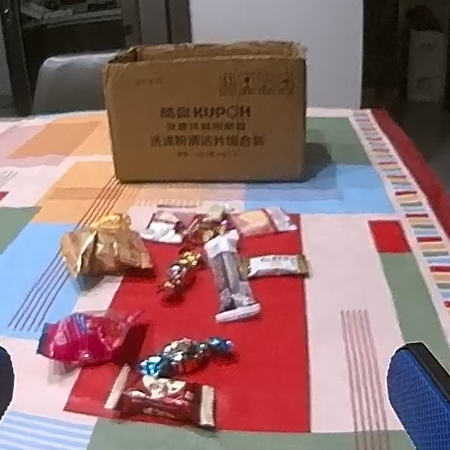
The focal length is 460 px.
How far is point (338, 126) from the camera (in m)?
0.722
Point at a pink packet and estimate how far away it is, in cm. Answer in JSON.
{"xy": [87, 338], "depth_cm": 29.9}
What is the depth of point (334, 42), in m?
1.458
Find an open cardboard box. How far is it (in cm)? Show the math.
Pixel: (206, 113)
Endpoints: (107, 113), (306, 111)
Size in the image = √((306 − 107)² + (113 − 111)²) = 199 px
Actual size ≈ 23.0 cm
Depth = focal length × actual size ÷ size in the image = 460 × 23.0 ÷ 199 = 53.2 cm
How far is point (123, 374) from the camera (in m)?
0.281
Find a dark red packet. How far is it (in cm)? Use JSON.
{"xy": [166, 401], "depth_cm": 25.6}
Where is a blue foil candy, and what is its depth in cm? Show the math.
Pixel: (187, 355)
Endpoints: (141, 371), (229, 340)
Size in the image = √((229 − 141)² + (371 − 340)²) = 93 px
Actual size ≈ 6.3 cm
Depth = focal length × actual size ÷ size in the image = 460 × 6.3 ÷ 93 = 31.2 cm
